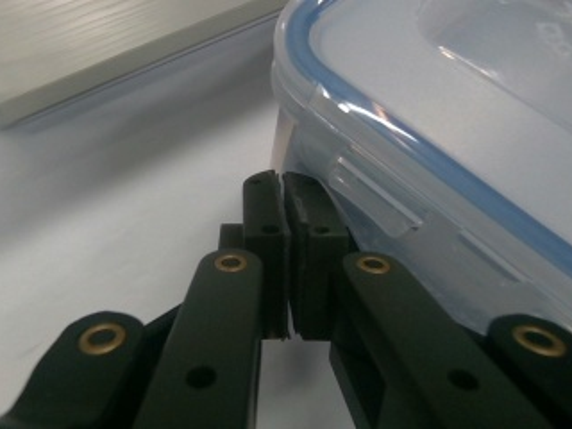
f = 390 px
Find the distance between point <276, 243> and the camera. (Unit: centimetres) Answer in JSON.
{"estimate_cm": 8.3}
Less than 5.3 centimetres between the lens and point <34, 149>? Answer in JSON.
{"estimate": false}
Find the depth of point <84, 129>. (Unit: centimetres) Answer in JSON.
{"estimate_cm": 14.0}
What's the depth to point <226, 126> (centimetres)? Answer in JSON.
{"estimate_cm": 15.1}
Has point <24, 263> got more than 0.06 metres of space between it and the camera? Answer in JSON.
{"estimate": true}
